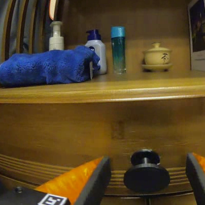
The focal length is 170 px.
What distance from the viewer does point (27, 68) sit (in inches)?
10.17

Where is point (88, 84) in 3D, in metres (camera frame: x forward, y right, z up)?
(0.231, -0.019, 0.027)

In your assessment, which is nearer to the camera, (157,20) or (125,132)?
(125,132)

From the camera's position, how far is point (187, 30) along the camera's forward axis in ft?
1.425

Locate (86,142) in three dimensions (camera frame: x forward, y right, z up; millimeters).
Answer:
(178, -19, -49)

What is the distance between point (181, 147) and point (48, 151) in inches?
6.03

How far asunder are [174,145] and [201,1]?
1.295 ft

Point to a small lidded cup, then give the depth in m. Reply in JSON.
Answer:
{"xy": [157, 55], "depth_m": 0.400}

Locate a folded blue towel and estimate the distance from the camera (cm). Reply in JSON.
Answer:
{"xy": [46, 66], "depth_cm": 25.7}

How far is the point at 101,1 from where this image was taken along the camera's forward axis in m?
0.473

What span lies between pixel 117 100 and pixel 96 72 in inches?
10.44

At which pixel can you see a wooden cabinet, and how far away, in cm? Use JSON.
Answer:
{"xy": [143, 126], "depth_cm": 16.0}

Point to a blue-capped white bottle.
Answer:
(97,50)

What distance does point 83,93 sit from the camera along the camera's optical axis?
171 mm

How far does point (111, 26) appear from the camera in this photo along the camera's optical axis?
48.9 cm

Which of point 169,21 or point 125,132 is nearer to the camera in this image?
point 125,132

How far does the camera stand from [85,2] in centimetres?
48.5

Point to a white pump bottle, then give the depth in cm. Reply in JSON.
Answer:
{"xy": [56, 36], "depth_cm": 45.4}

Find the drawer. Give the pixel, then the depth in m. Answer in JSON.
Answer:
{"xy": [71, 142], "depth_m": 0.182}

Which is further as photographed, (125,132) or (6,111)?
(6,111)

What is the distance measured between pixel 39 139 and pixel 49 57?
150 mm

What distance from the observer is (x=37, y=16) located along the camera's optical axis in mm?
388

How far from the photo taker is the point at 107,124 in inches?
6.60
